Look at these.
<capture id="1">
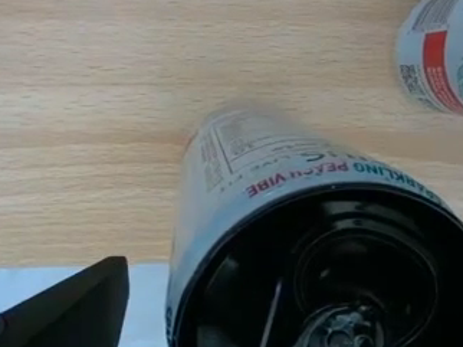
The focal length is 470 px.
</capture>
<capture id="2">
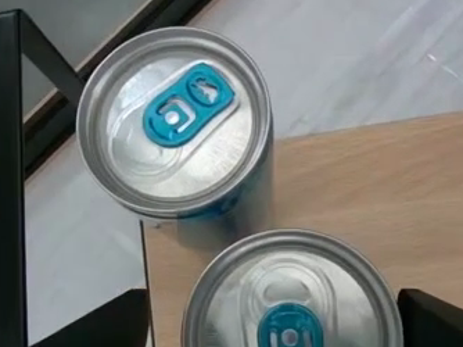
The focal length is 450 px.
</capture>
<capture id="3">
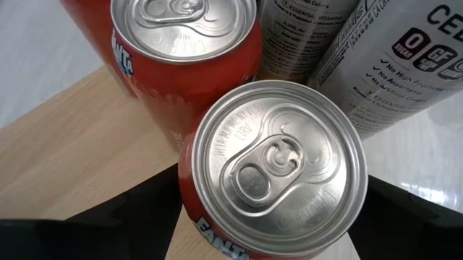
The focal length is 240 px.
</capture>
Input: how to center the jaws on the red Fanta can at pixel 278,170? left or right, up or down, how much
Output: 0.1 inches to the right and 0.8 inches up.
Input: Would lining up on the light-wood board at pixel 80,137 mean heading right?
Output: No.
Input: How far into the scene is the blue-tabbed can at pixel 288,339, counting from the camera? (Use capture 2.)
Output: 3.9 inches.
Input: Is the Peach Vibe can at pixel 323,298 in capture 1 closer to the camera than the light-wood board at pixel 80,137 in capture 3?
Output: Yes.
